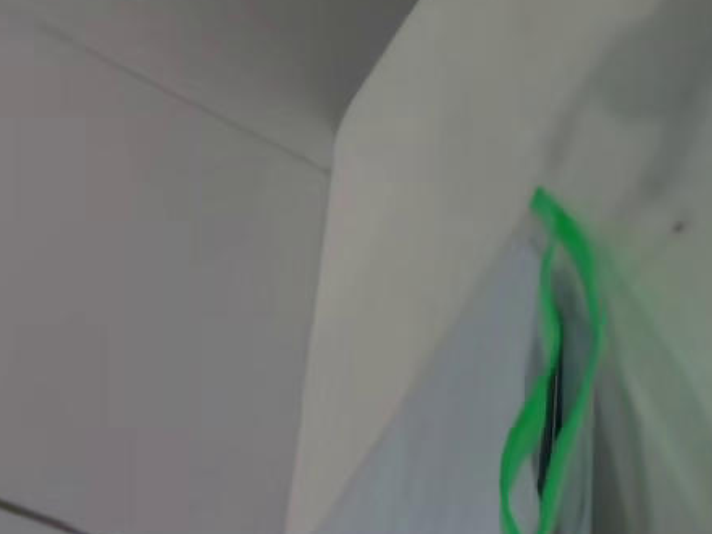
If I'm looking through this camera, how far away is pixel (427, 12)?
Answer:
Approximately 773 millimetres
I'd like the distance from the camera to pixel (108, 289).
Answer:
Approximately 671 millimetres
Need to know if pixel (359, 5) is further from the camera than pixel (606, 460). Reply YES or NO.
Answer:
YES
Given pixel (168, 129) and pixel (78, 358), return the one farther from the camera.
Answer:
Pixel (168, 129)
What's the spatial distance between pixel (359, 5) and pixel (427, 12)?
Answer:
Approximately 267 millimetres
